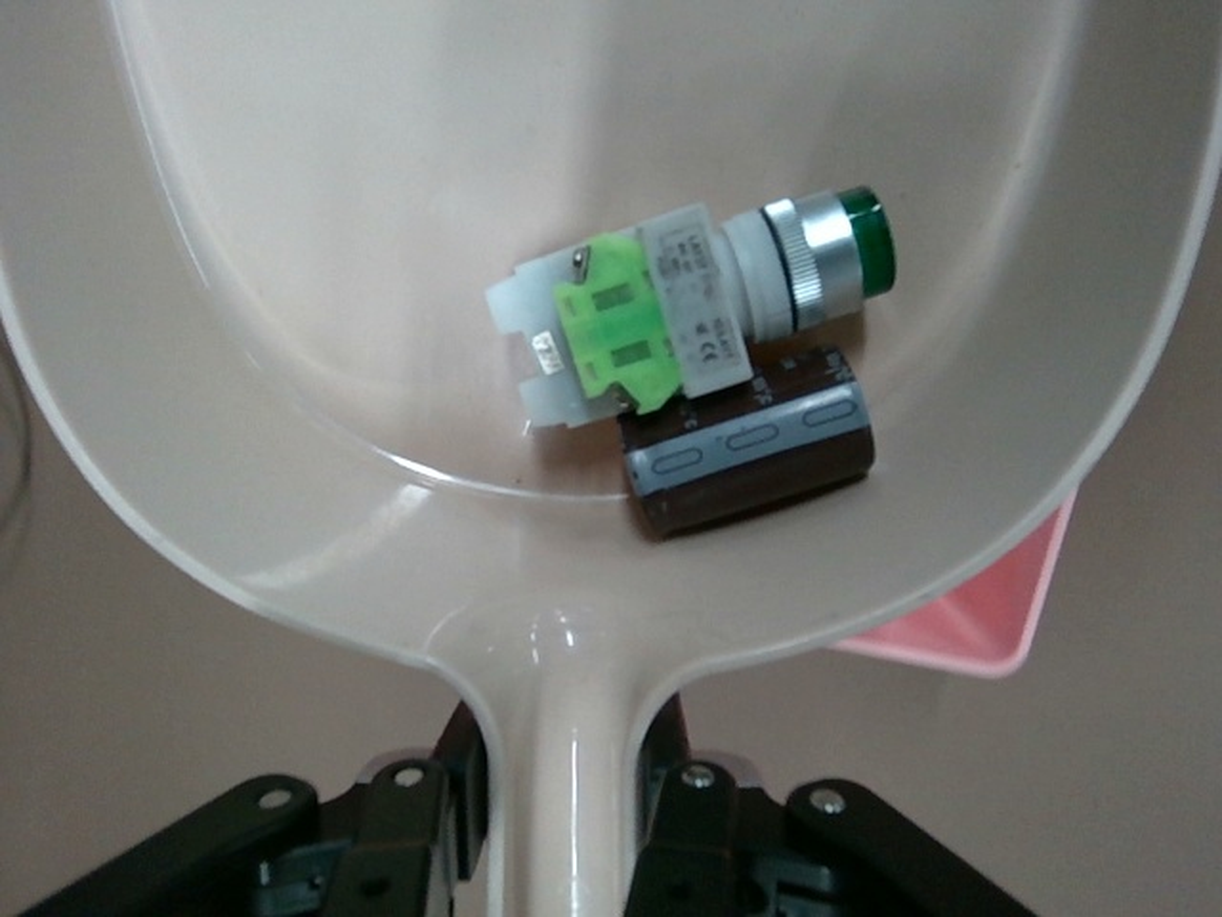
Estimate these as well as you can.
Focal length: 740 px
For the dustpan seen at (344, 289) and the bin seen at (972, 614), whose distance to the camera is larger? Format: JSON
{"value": "bin"}
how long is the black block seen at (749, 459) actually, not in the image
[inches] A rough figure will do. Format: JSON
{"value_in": 2}
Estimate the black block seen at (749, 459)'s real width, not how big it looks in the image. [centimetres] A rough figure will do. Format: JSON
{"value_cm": 3}
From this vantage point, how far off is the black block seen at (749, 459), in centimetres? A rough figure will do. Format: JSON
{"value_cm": 17}
